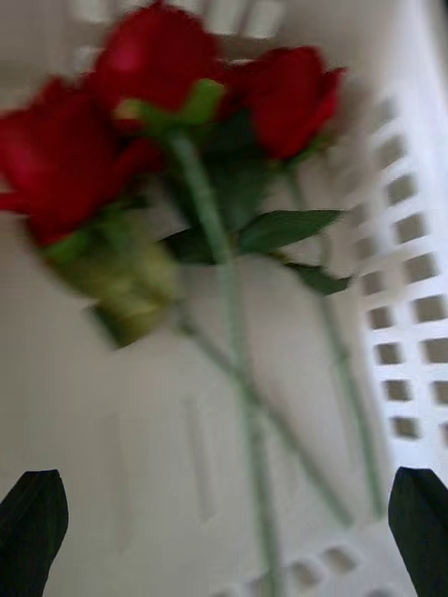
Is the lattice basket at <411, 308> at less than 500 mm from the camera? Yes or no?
Yes

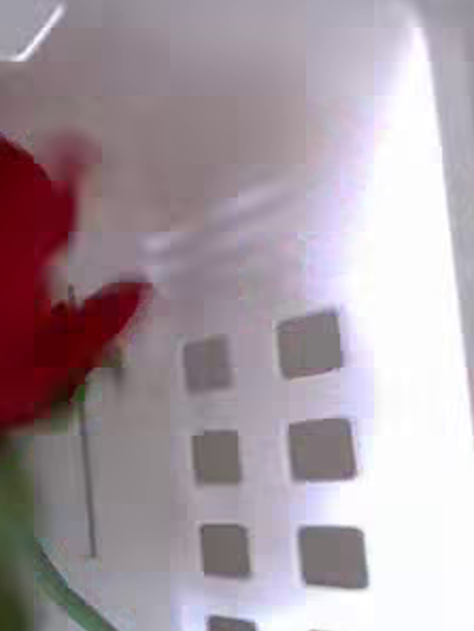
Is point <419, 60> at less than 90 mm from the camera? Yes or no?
No

